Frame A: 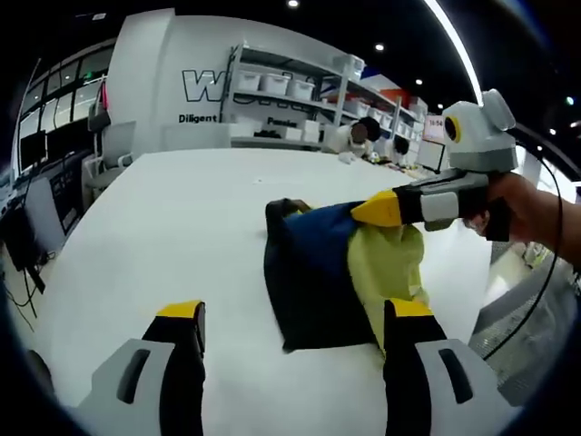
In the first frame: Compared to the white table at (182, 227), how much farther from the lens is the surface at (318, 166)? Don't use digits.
five hundred fifty-eight millimetres
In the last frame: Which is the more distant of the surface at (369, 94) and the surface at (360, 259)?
the surface at (369, 94)
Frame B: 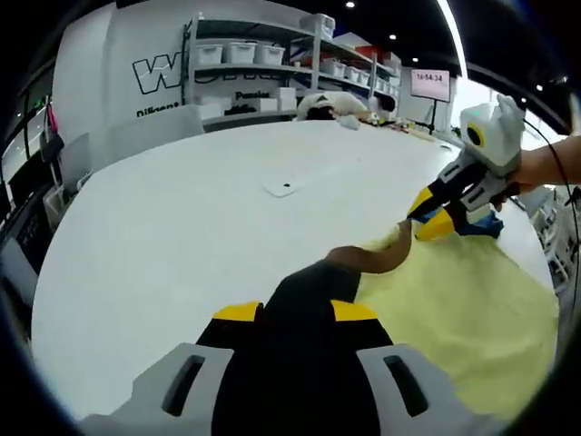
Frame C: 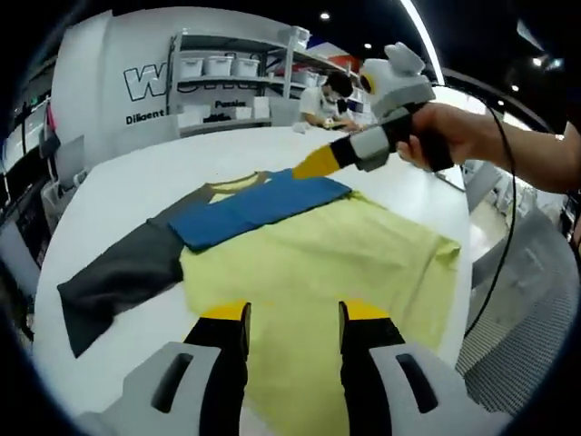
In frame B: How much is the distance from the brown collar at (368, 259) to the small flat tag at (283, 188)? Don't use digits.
one hundred seventy-three millimetres
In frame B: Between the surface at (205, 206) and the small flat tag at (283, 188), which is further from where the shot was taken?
the small flat tag at (283, 188)
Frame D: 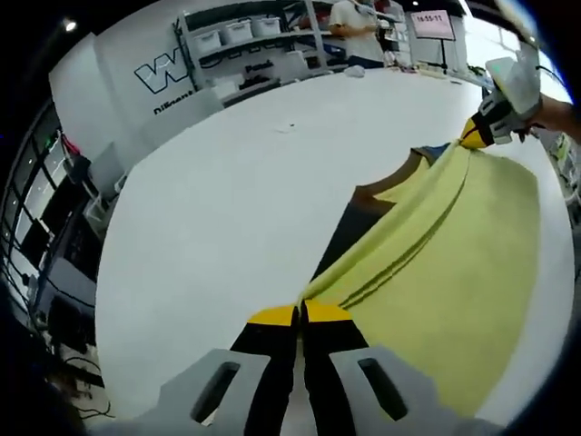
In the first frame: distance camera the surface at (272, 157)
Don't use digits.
eight hundred seventy-three millimetres
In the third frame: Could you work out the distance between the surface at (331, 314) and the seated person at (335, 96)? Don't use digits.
one thousand seven hundred fifty millimetres
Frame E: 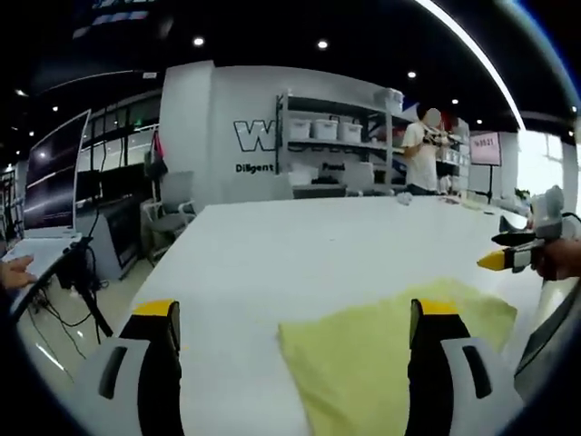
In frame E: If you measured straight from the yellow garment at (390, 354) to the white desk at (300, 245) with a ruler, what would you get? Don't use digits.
three hundred sixty-four millimetres
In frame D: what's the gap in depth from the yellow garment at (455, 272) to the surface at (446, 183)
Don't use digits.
fifty millimetres
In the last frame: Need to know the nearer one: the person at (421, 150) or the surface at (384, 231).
the surface at (384, 231)
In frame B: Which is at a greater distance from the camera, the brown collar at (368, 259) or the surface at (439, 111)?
the surface at (439, 111)
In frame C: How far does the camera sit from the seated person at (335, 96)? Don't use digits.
one thousand four hundred thirty-three millimetres
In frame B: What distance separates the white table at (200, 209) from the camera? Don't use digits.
two hundred thirty millimetres
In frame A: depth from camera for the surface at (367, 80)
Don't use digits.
three thousand one hundred twenty millimetres
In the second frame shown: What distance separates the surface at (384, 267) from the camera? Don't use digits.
one hundred fifty millimetres
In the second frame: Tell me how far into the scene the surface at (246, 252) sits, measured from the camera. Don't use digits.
one hundred seventy-five millimetres
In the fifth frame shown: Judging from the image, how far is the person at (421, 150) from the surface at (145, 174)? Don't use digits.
three thousand thirty millimetres
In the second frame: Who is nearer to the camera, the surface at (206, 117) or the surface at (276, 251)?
the surface at (276, 251)
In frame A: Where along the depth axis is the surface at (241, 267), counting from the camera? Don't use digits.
two hundred thirty millimetres
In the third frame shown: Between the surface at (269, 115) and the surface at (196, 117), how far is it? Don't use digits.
one thousand eleven millimetres
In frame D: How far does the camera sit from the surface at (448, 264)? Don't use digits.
one hundred eleven millimetres
